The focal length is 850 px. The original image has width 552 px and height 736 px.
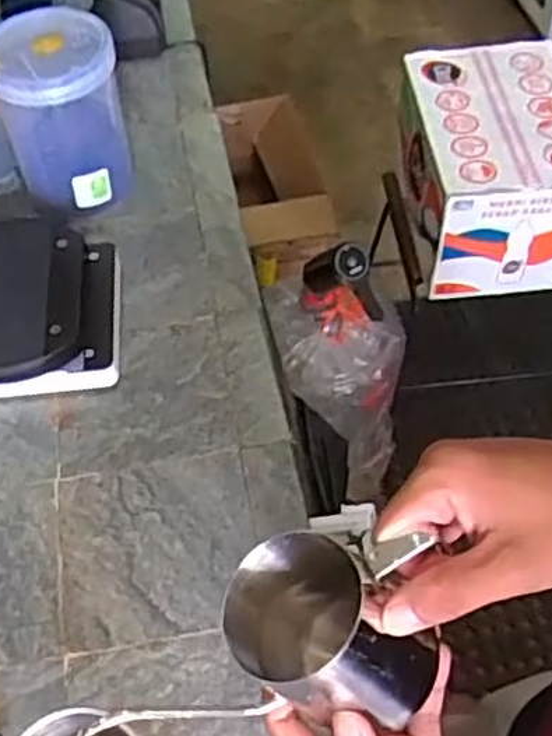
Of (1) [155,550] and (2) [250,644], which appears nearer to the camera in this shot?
(2) [250,644]

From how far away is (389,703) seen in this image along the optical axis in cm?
38.8

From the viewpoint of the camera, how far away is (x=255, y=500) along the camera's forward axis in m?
0.66

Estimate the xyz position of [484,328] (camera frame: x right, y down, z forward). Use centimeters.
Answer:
(47.9, -8.5, 199.9)

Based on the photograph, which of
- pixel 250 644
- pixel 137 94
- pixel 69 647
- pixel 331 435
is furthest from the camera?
pixel 331 435

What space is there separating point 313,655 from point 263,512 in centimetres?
23.8

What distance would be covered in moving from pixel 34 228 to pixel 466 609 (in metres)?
0.57

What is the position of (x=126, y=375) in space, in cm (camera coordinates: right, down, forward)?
(-13.1, 0.9, 73.6)

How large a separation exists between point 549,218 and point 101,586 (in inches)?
43.30

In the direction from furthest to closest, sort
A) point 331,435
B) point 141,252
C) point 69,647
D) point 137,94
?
point 331,435 > point 137,94 > point 141,252 > point 69,647

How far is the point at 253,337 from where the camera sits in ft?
2.50

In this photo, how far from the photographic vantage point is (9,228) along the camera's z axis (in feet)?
2.54

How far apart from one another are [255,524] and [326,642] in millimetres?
229

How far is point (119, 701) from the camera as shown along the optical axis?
1.820ft

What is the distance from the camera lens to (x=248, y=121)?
7.740 ft

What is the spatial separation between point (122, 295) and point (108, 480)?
8.50 inches

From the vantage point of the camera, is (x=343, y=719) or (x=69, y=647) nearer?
(x=343, y=719)

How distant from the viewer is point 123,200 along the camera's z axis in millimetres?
870

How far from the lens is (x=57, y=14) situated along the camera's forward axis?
80.0cm

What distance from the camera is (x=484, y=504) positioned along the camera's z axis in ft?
1.17

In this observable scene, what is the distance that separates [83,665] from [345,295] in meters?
1.03

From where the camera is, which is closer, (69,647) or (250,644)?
(250,644)

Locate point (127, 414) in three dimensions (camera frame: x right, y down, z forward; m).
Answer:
(-0.126, 0.042, 0.714)
